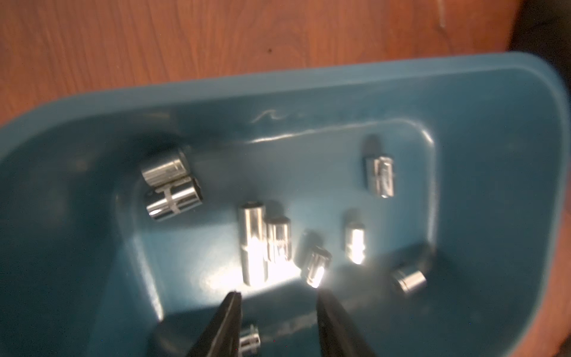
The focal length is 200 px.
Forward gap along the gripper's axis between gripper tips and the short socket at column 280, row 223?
1.6in
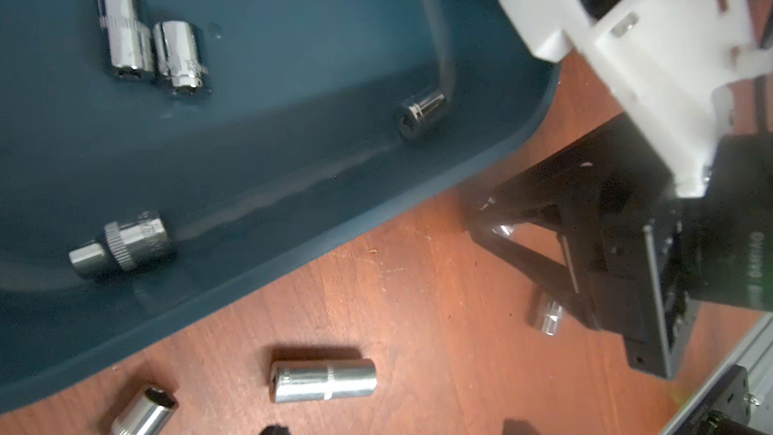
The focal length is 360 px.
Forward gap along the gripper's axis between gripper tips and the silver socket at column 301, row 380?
2.0in
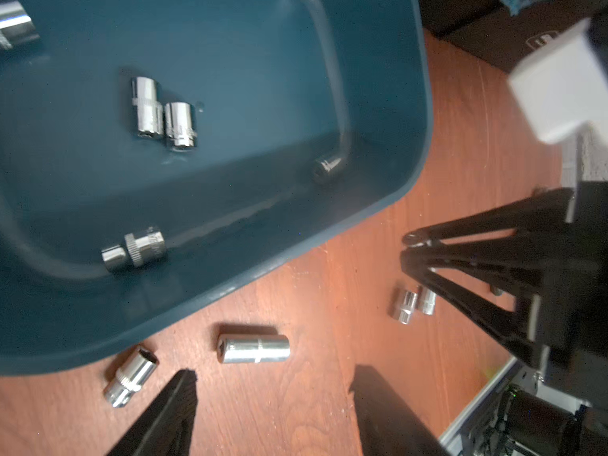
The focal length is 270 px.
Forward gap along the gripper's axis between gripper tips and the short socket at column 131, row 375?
1.1in
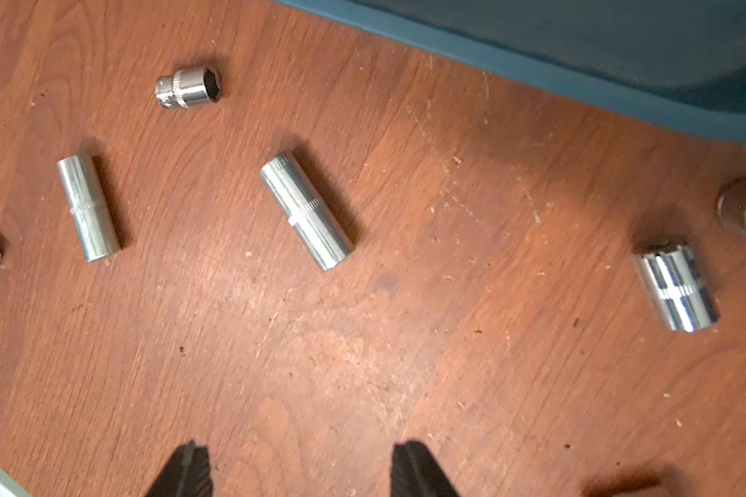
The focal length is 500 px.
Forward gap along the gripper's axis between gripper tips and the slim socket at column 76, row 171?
6.0in
